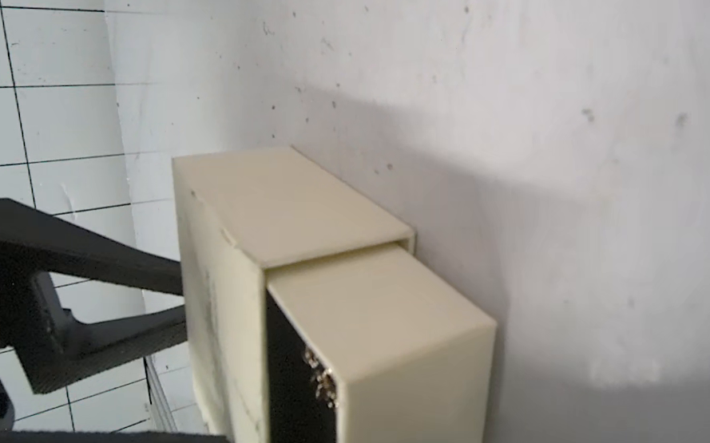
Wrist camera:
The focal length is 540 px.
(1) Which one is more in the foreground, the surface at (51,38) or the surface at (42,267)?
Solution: The surface at (42,267)
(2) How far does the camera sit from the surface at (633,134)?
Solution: ~6.6 centimetres
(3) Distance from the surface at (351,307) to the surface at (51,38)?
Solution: ~71.6 centimetres
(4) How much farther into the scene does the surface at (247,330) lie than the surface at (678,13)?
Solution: ~6.2 centimetres
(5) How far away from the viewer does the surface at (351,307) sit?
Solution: ~10.0 centimetres
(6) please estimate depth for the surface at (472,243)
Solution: ~10.3 centimetres
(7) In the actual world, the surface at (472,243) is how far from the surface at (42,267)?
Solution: ~14.2 centimetres
